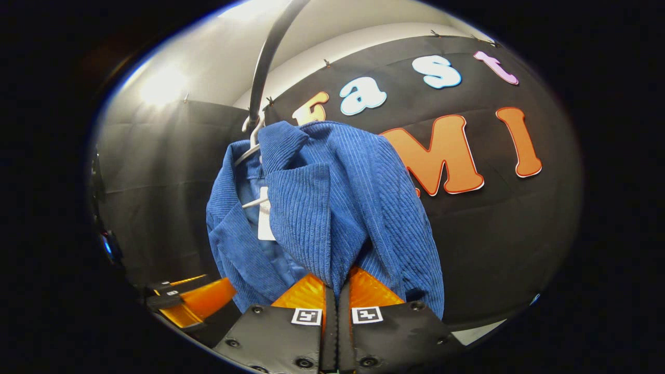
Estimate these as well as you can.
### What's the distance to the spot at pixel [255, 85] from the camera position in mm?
About 170 mm.

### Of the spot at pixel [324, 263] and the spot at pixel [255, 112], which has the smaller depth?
The spot at pixel [324, 263].

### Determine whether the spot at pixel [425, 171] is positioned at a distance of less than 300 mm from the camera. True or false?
False.

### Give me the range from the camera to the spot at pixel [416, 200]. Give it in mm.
About 138 mm.

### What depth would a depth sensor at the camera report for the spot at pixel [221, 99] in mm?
About 1889 mm.

